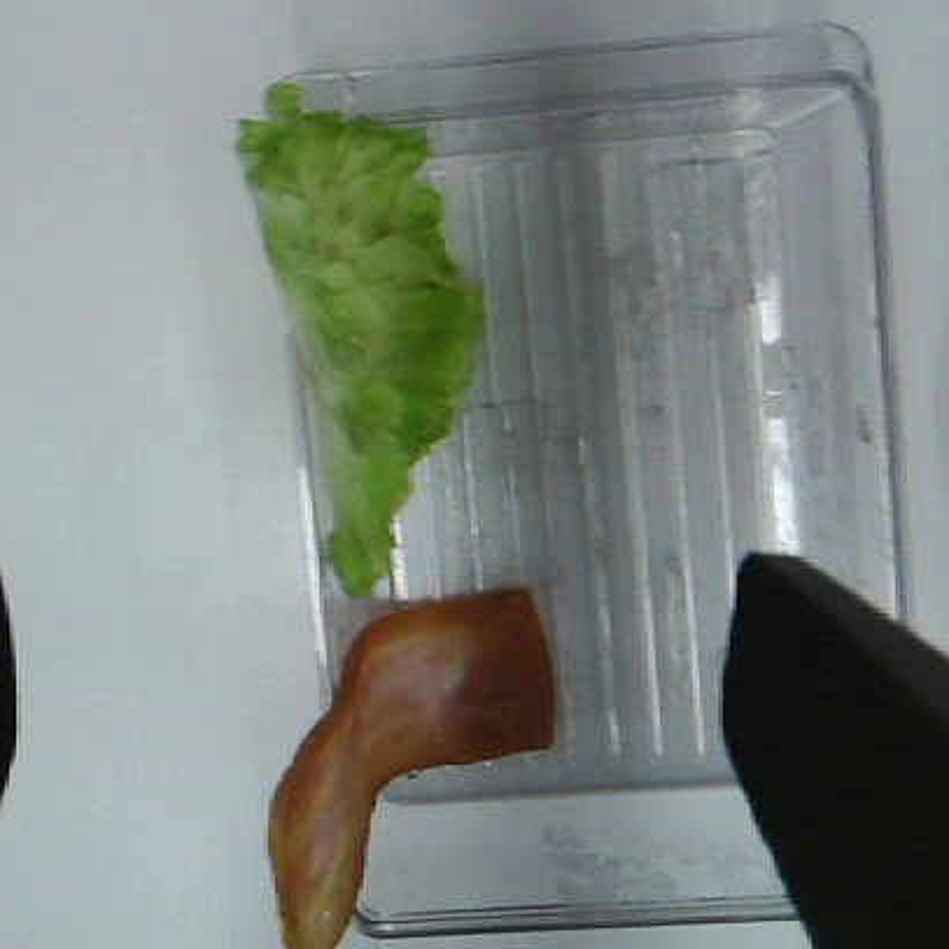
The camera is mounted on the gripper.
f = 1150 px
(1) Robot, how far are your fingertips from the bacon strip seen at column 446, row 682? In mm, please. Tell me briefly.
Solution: The gap is 195 mm.
